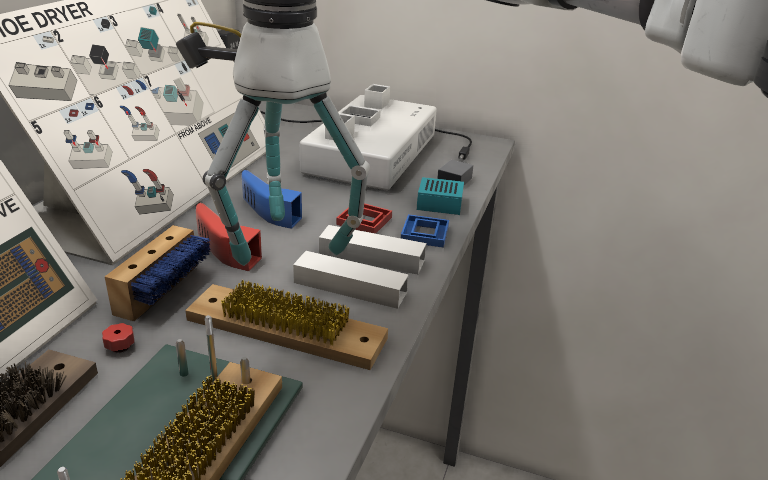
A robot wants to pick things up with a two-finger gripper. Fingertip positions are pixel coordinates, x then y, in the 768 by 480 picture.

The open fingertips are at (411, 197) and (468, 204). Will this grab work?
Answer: Yes

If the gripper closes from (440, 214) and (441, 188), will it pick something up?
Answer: Yes

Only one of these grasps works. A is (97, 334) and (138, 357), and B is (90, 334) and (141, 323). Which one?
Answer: A

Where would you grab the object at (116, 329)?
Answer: [[92, 350], [145, 338]]

